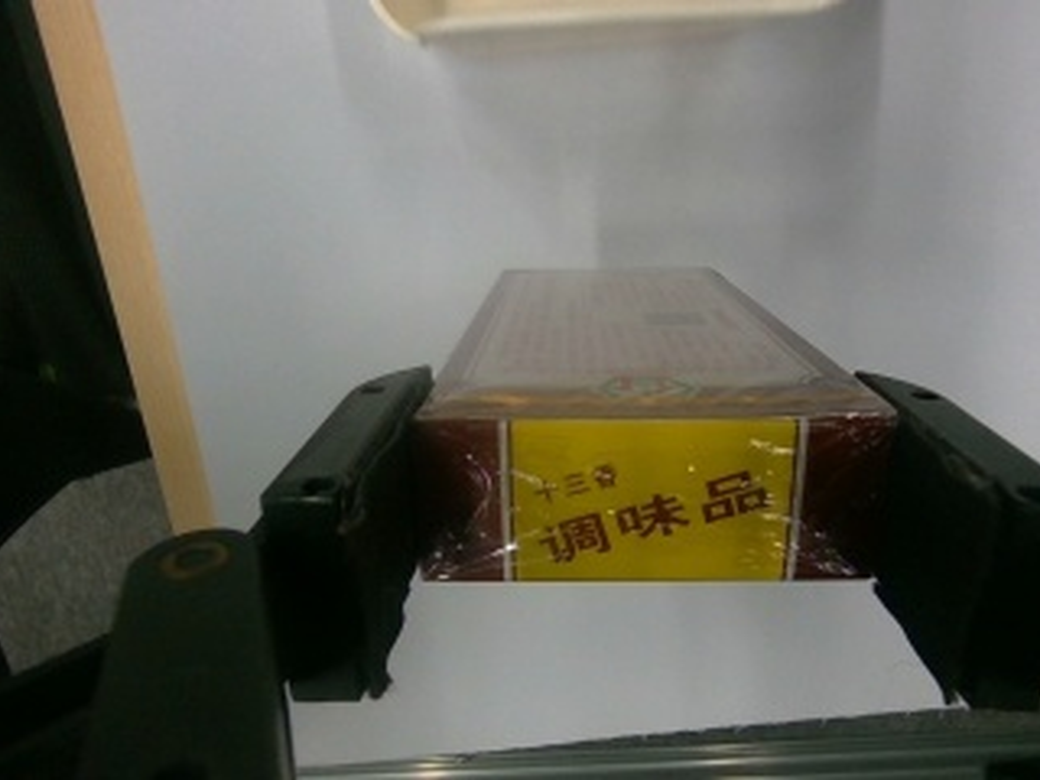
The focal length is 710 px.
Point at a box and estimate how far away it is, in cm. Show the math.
Position in the image: (651, 446)
Edges: (417, 425), (895, 425)
Span in the image = 895 - 417 = 478 px
True span ≈ 5.1 cm
Depth = focal length × true span / span in the image = 710 × 5.1 / 478 = 7.6 cm
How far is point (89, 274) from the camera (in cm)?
34.3
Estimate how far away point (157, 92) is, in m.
0.265
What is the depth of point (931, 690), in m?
0.347
